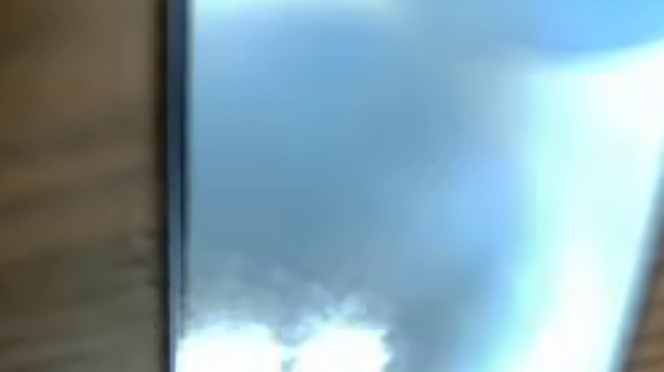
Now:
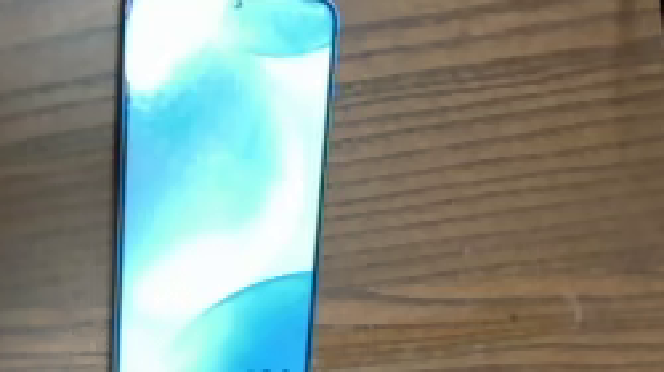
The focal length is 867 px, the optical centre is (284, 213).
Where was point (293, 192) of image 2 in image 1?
[566, 348]
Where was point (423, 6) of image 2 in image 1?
out of view
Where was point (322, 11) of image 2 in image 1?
out of view
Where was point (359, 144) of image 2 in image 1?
out of view
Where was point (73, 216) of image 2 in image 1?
out of view
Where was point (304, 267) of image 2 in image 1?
out of view
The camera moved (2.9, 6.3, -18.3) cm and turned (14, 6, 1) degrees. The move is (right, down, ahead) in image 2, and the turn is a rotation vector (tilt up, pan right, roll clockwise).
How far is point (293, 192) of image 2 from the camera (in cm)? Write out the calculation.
Match in image 1: (566, 348)
Lens distortion: small
With the camera's turn undone = (566, 348) rotated by (-14, -6, -1) degrees = (488, 566)
Parallax in y = 566 - 192 = 374 px
Pixels from centre = 566 - 213 = 353 px
Depth = (focal length × move down - pixels from centre × move ahead) / parallax = (867 × 6.3 - 353 × (-18.3)) / 374 = (5462.1 - (-6459.9)) / 374 = 11922 / 374 = 31.9 cm
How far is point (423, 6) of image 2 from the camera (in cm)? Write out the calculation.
Match in image 1: out of view, so can't triangulate
Depth by eye ≈ 32.8 cm
